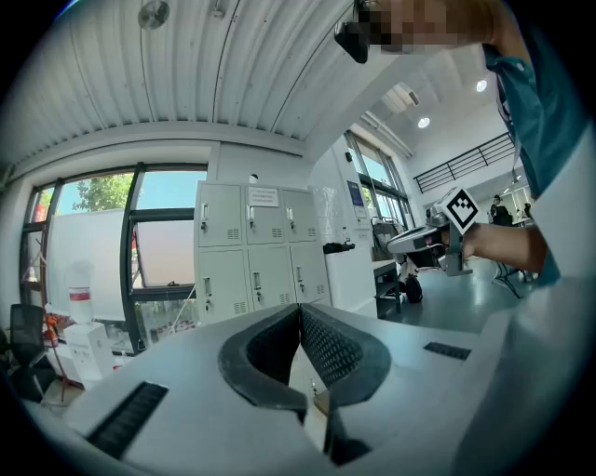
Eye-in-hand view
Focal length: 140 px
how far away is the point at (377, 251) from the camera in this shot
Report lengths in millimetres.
2171 millimetres
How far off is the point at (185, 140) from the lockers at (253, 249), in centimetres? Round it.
163 centimetres
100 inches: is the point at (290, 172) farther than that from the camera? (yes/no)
no
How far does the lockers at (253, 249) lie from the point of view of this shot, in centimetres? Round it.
91 centimetres
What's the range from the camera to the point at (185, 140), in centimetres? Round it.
120 centimetres
